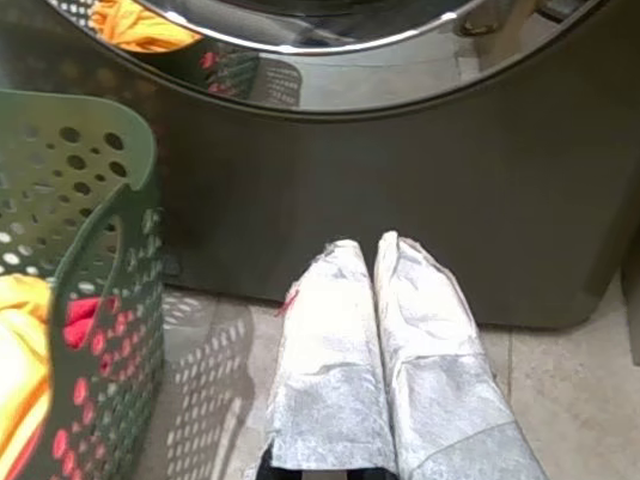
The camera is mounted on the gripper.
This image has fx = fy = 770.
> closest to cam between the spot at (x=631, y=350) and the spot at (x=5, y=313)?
spot at (x=5, y=313)
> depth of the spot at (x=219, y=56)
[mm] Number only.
632
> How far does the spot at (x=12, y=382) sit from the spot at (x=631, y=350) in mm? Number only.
653
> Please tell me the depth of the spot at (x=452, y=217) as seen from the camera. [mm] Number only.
735
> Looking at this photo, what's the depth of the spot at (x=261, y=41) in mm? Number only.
606
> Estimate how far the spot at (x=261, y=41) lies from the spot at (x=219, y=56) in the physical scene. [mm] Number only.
44
